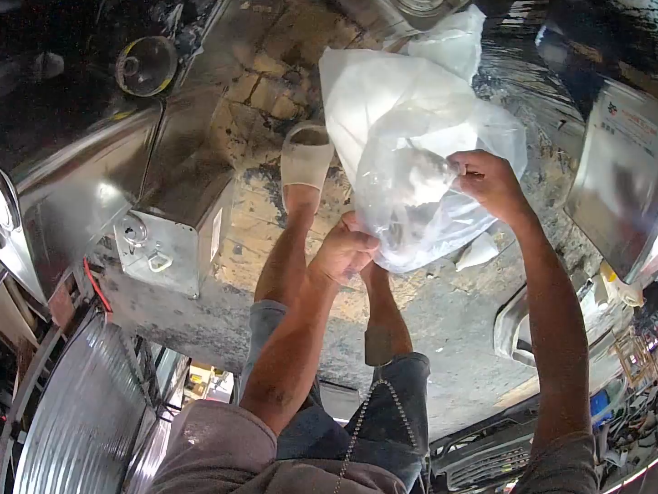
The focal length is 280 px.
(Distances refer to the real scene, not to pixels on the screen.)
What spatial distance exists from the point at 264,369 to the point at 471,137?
1.831ft

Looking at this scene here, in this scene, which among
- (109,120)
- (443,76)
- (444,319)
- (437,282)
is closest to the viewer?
(109,120)

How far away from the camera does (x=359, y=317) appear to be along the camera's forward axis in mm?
1121

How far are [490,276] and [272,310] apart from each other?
88.8 cm

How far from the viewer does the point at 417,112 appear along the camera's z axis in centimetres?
36.3

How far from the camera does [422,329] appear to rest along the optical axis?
47.34 inches

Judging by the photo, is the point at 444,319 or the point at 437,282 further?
the point at 444,319

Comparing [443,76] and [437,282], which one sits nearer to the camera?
[443,76]

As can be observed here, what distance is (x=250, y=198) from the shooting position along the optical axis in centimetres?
79.1

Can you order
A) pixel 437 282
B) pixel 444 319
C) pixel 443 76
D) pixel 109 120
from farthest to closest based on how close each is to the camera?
pixel 444 319
pixel 437 282
pixel 443 76
pixel 109 120

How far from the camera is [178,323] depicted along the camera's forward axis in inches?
48.71

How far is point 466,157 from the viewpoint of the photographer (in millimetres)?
398

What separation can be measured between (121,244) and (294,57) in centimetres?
60.9

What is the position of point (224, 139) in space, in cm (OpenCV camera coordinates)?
(-28.5, -29.4, 68.9)

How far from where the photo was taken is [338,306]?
1.096 meters

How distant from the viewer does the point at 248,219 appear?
32.94 inches

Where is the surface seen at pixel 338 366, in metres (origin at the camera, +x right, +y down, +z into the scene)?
(0.056, 0.644, 1.412)

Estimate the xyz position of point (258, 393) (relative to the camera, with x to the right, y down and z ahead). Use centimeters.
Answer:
(-9.6, 20.7, 34.7)

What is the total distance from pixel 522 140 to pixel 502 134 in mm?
47

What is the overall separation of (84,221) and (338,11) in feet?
3.737

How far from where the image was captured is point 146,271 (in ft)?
1.961

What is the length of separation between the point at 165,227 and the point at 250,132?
0.334 metres

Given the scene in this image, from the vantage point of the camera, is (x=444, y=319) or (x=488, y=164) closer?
(x=488, y=164)
